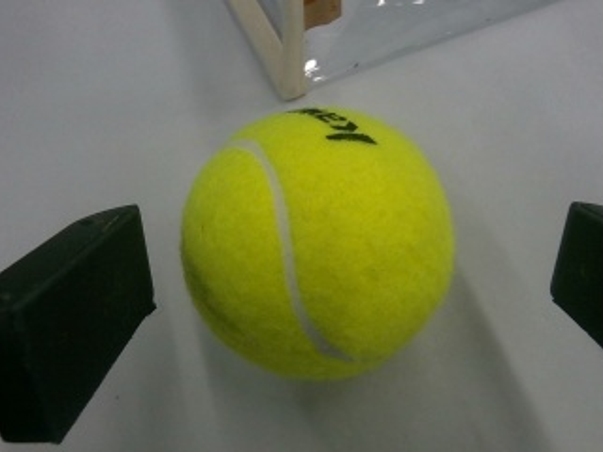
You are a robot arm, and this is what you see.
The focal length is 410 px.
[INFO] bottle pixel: no bottle in view
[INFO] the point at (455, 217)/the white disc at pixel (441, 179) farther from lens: not in this picture
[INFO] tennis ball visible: YES
